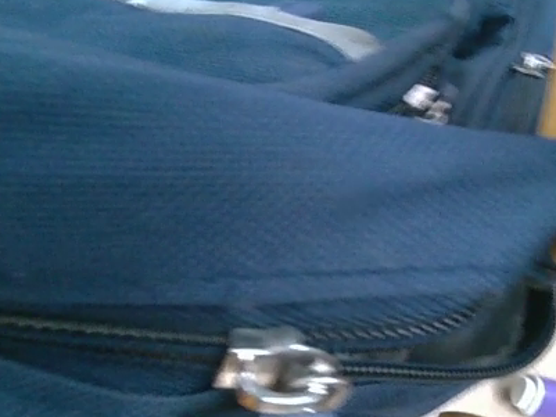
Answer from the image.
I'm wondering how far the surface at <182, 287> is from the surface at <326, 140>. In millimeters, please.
24 mm.
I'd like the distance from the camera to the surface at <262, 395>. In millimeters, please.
68 mm.
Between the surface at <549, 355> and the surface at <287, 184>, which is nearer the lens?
The surface at <287, 184>.
